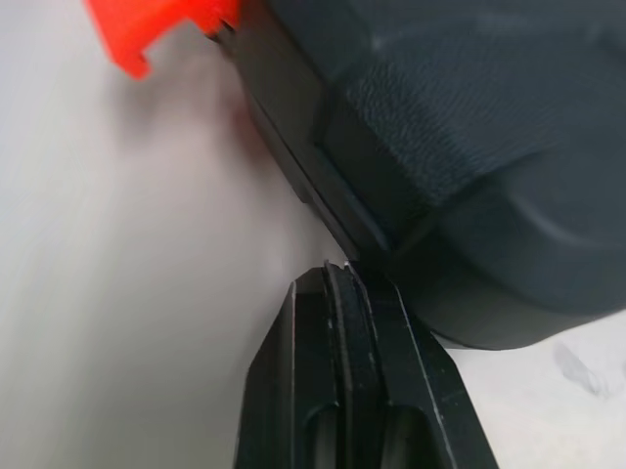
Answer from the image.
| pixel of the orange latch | column 156, row 29 |
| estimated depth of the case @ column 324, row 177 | 7.4 centimetres. |
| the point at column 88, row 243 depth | 10.4 centimetres. |
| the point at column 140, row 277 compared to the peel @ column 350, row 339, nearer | Not visible. |
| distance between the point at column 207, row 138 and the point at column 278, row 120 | 3.9 centimetres. |
